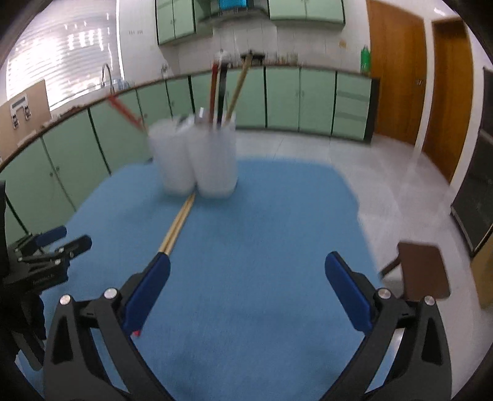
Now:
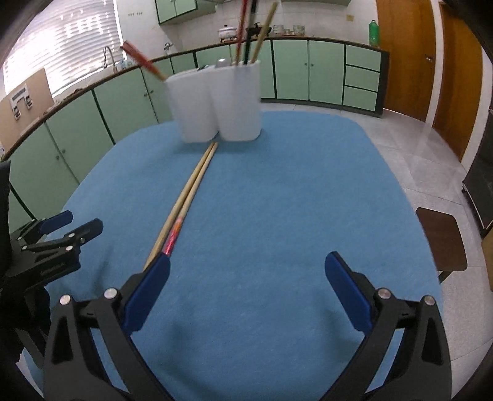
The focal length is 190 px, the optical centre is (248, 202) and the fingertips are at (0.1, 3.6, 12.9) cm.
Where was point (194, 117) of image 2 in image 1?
[173, 170]
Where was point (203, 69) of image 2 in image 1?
[182, 125]
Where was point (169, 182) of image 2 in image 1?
[150, 233]
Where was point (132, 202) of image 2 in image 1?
[118, 247]
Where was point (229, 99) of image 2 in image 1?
[205, 157]
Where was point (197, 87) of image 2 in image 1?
[176, 144]
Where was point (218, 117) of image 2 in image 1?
[196, 171]
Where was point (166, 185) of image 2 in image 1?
[148, 236]
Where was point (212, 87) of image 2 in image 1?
[189, 145]
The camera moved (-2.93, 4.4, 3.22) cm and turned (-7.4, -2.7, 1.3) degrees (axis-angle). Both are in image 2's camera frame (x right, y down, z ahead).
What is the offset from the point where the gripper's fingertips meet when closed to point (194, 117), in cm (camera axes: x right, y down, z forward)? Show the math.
Match in image 1: (173, 170)
Lens distortion: too large to triangulate
Estimated depth ≈ 27.5 cm
Right of the camera ≈ -8.7 cm
Down from the camera ≈ -13.8 cm
Offset = (right, down, depth) − fingertips = (-8.7, -13.8, 27.5) − (0.1, 3.6, 12.9) = (-8.8, -17.4, 14.6) cm
Between the fingers? no
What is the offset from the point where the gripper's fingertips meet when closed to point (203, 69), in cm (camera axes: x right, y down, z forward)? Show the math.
Match in image 1: (182, 125)
Lens distortion: too large to triangulate
Estimated depth ≈ 21.5 cm
Right of the camera ≈ -6.4 cm
Down from the camera ≈ -18.8 cm
Offset = (right, down, depth) − fingertips = (-6.4, -18.8, 21.5) − (0.1, 3.6, 12.9) = (-6.5, -22.4, 8.6) cm
Between the fingers? no
